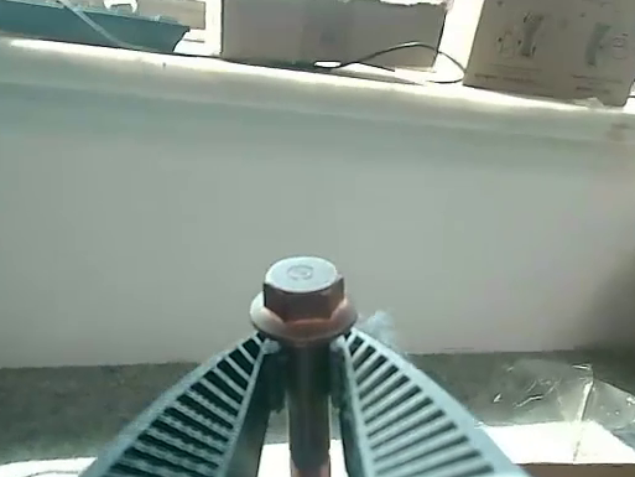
camera to the copper bolt at <305, 374> distance pls
Answer:
4.7 inches.
Please verify whether the lens is less than 12 inches from the white wall at <291, 201>. (Y/N)
Answer:
N.
Has the surface at <573, 165> got more than 50 inches of space between it and the camera? (Y/N)
Answer:
N.
Estimate depth: the surface at <251, 202>.
Answer:
19.2 inches.
Ranking the surface at <146, 81> and the surface at <388, 15> by distance from the camera, which comes out farther?
Answer:
The surface at <388, 15>.
What's the 3D distance the copper bolt at <305, 374> to the surface at <388, 15>?
Answer:
16.4 inches.
please estimate depth for the surface at <31, 231>
Answer:
17.9 inches.
In this picture, how far from the camera is the surface at <4, 192>?
Answer:
17.3 inches.
